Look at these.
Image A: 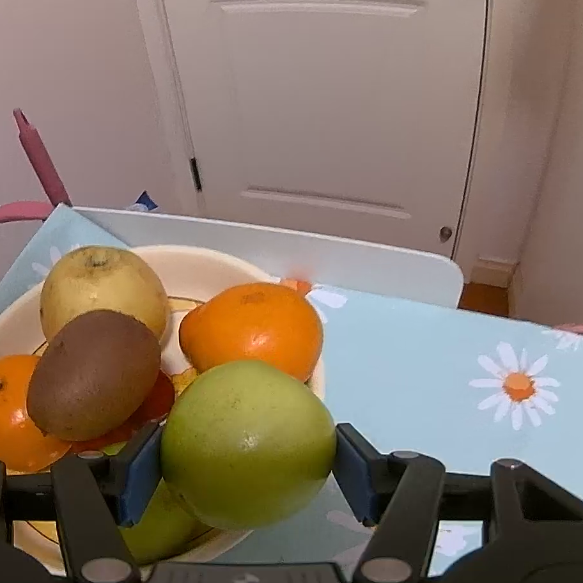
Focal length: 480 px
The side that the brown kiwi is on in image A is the left.
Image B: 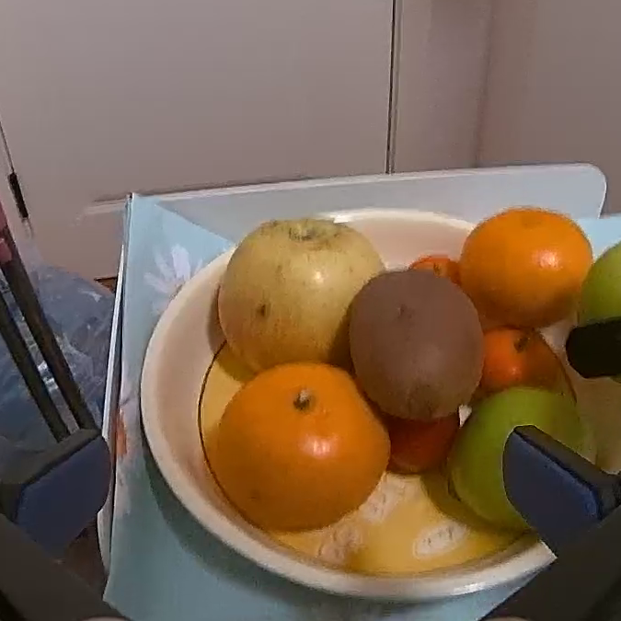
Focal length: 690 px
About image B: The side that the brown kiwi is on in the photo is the right.
